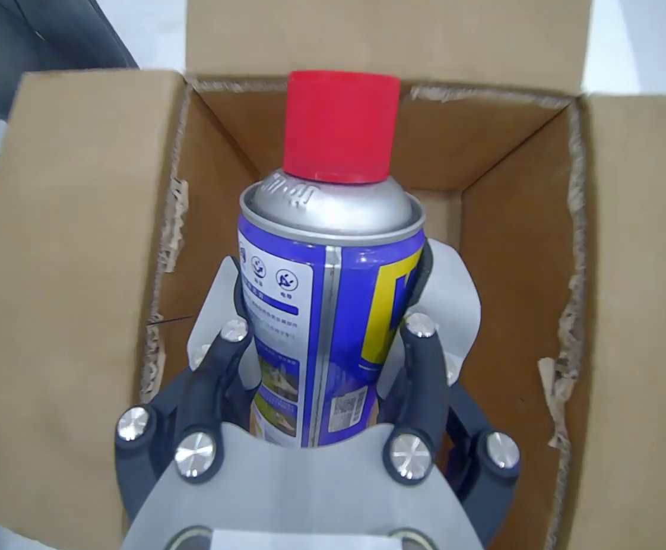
From the camera's viewpoint, is point <321, 377> closer in than point <598, 464>?
(A) No (B) Yes
B
Which has the larger depth value, the spray can at <326, 314> or point <120, 281>?
(A) the spray can at <326, 314> (B) point <120, 281>
B
How far off is point <311, 318> from whoever took this picture?
(A) 173 mm (B) 43 mm (C) 87 mm
C
What's the camera depth reading for point <387, 261>?
(A) 269 mm (B) 46 mm (C) 149 mm (D) 83 mm
D
What's the depth of point <58, 467> in this frame?
(A) 144 mm (B) 98 mm (C) 66 mm
A
Estimate the camera's range to point <86, 149>.
(A) 311 mm (B) 150 mm
B
How far do you reckon the spray can at <326, 314> is from point <58, 467>?
(A) 406 mm (B) 193 mm
B
